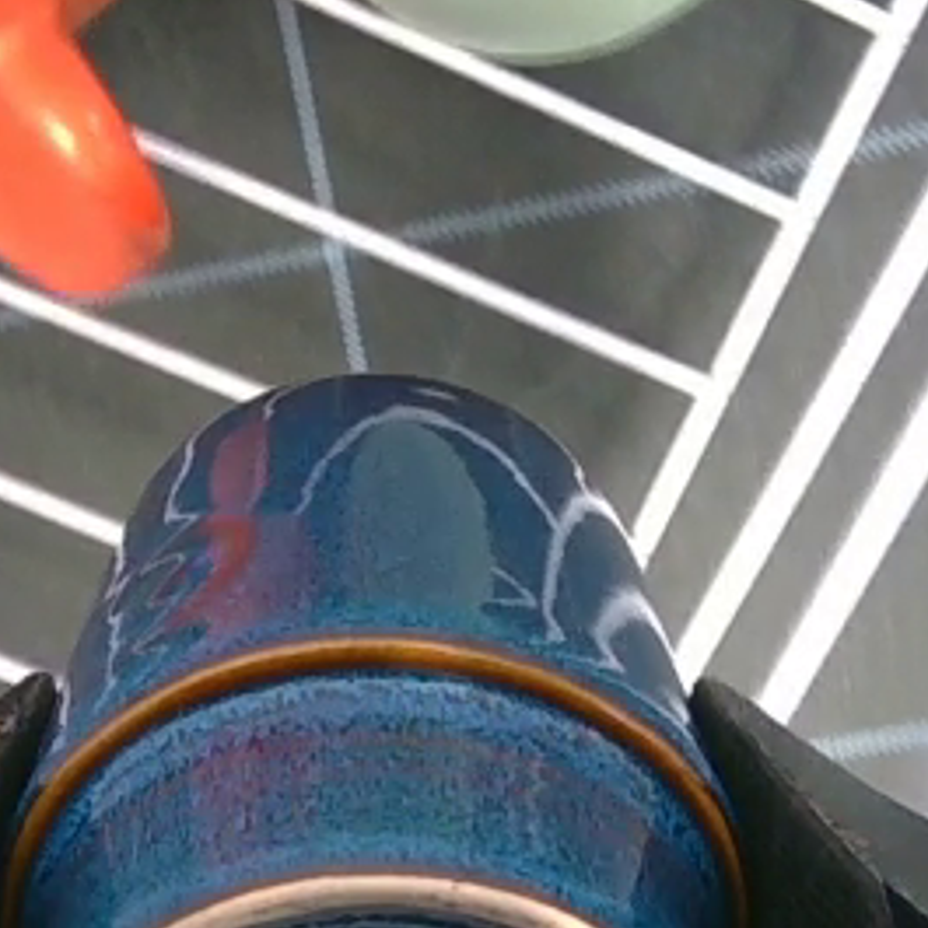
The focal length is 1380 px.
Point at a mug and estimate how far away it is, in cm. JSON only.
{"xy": [376, 926], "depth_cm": 9.2}
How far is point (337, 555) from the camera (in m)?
0.12
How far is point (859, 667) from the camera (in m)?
0.25
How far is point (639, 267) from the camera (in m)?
0.23
